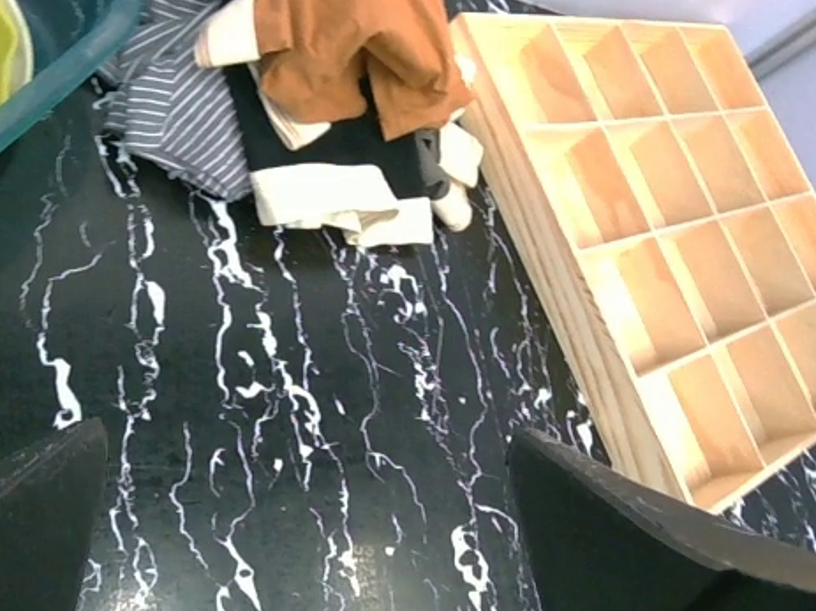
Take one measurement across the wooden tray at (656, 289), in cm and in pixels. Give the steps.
Real size ≈ 45.1 cm
Edge pixels: (580, 20), (780, 467)
Apparent size = sqrt((780 - 580)^2 + (467 - 20)^2) = 490 px
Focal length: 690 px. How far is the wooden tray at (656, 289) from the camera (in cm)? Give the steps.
Depth = focal length * real size / apparent size = 690 * 45.1 / 490 = 63.5 cm
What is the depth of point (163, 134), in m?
0.414
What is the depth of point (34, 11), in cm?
42.6
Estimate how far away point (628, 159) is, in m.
0.685
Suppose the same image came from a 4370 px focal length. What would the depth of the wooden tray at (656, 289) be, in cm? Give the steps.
Depth = focal length * real size / apparent size = 4370 * 45.1 / 490 = 402.2 cm
